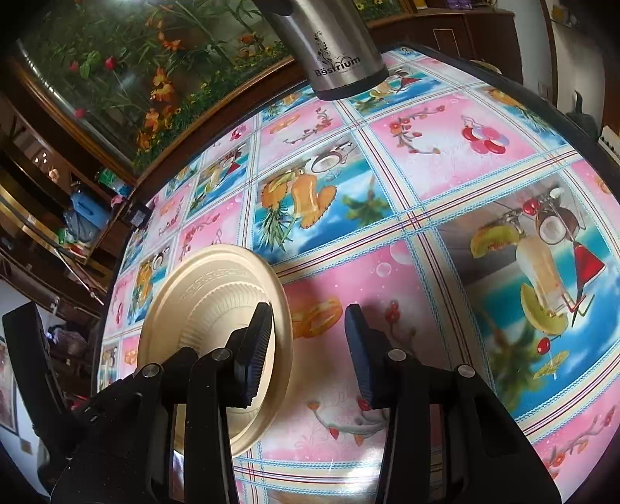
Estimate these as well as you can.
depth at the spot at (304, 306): 16 cm.
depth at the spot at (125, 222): 117 cm.
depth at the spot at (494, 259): 11 cm.
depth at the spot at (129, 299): 33 cm.
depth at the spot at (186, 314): 18 cm.
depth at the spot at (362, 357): 8 cm.
